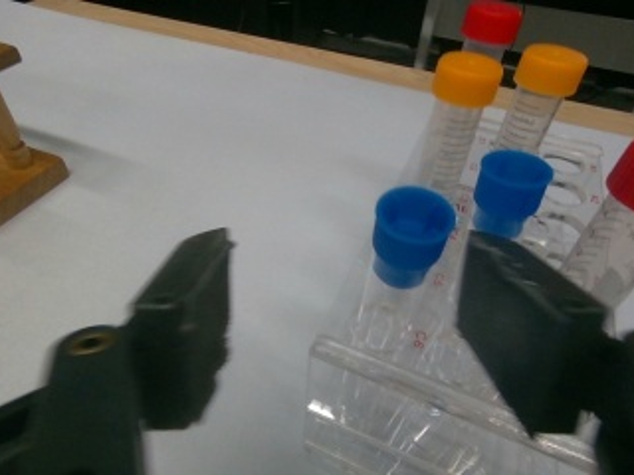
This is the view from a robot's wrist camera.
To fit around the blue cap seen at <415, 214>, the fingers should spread 1.4 cm.
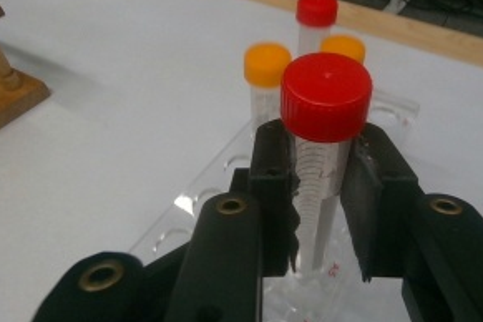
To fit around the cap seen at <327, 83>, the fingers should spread 1.7 cm.
